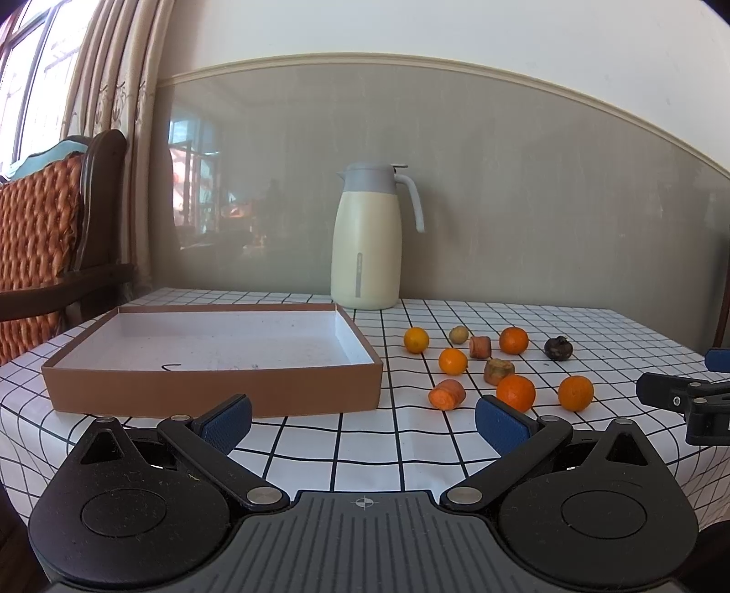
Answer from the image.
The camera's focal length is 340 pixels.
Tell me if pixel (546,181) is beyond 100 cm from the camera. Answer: No
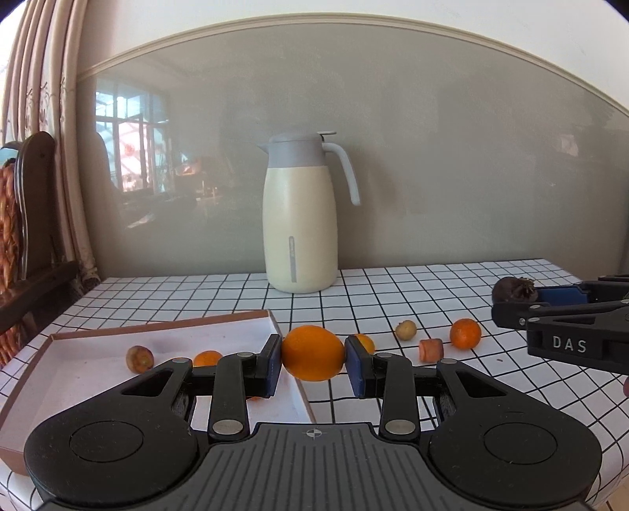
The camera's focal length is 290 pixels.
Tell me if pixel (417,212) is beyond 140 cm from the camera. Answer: No
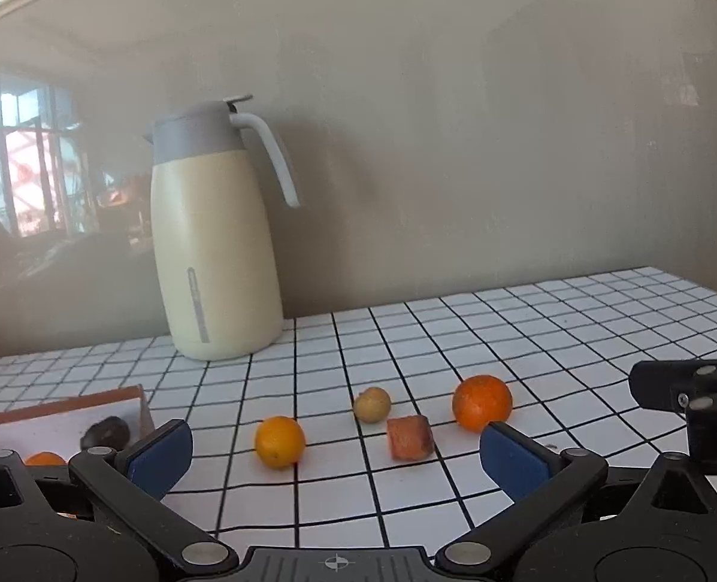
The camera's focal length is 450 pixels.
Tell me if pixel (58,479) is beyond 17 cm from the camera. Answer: No
